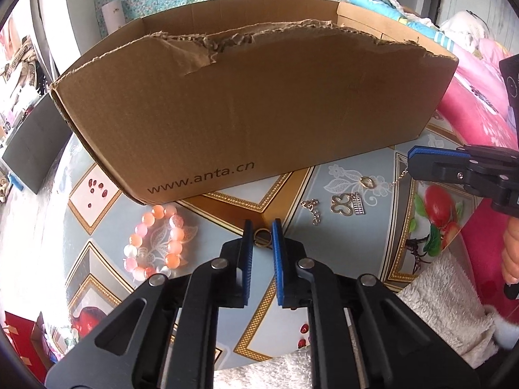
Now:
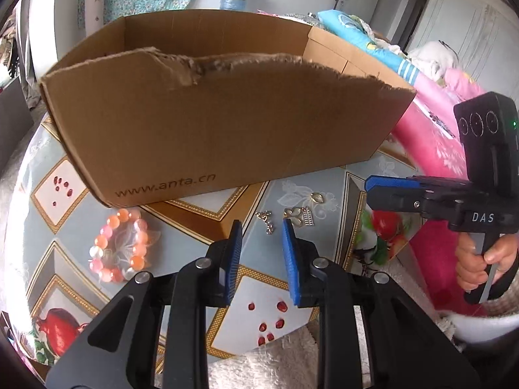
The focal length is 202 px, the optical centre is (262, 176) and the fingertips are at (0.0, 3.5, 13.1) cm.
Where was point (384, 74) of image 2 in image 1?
[423, 40]
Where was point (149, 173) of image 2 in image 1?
[180, 166]
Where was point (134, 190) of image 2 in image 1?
[167, 186]
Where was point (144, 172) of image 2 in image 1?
[174, 166]
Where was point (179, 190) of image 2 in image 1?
[217, 182]
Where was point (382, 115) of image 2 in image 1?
[427, 85]
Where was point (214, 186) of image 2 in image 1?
[255, 175]
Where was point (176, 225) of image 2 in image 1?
[215, 219]
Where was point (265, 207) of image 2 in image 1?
[311, 195]
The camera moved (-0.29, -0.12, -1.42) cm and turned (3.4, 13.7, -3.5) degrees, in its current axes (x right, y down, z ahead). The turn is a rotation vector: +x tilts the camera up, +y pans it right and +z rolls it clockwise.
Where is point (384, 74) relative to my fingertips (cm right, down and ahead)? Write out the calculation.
Match in image 1: (423, 40)
Lens distortion: too large to triangulate
Estimated depth: about 18.9 cm
Right of the camera: about 14.7 cm
Down from the camera: about -12.4 cm
Offset = (right, down, depth) - fingertips = (14.7, -12.4, 18.9) - (0.0, 3.5, 13.1) = (14.7, -15.9, 5.8) cm
Is that point where the fingertips would close? no
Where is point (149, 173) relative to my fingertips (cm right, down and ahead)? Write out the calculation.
Match in image 1: (180, 166)
Lens distortion: too large to triangulate
Estimated depth: about 11.5 cm
Right of the camera: about -7.3 cm
Down from the camera: about -0.2 cm
Offset = (right, down, depth) - fingertips = (-7.3, -0.2, 11.5) - (0.0, 3.5, 13.1) = (-7.3, -3.7, -1.6) cm
Is that point where the fingertips would close? no
